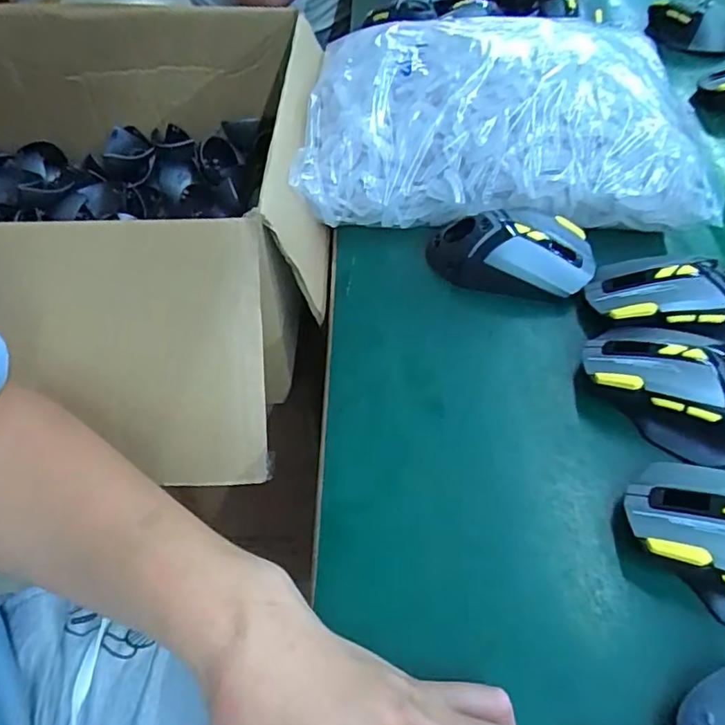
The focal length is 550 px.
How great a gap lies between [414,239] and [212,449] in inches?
9.13

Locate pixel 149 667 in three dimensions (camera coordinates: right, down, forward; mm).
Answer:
(-142, 203, 354)

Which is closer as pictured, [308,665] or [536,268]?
[308,665]

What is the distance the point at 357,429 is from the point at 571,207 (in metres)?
0.242

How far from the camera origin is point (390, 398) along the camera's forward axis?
36.2 cm

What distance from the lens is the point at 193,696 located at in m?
0.336

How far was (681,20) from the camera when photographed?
0.663 m

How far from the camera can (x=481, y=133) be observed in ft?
1.385

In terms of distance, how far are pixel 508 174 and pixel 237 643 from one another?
365 mm

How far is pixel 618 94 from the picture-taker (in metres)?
0.426

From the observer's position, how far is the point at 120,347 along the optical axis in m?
0.378

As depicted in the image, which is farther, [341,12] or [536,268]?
[341,12]

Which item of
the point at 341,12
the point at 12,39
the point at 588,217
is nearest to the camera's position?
the point at 588,217

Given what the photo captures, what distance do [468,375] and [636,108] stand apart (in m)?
0.243

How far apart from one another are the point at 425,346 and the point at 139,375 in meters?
0.202

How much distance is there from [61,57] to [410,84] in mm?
421

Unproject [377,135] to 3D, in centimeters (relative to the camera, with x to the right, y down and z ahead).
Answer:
(1.1, -17.9, 43.9)

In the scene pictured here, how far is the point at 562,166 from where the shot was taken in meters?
0.417

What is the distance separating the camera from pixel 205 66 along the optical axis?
24.00 inches

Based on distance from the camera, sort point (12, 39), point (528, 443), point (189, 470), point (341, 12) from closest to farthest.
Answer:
1. point (528, 443)
2. point (189, 470)
3. point (12, 39)
4. point (341, 12)

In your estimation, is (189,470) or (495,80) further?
(495,80)

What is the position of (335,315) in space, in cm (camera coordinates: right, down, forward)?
(-2.0, -3.5, 40.7)

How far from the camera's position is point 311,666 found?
8.70 inches
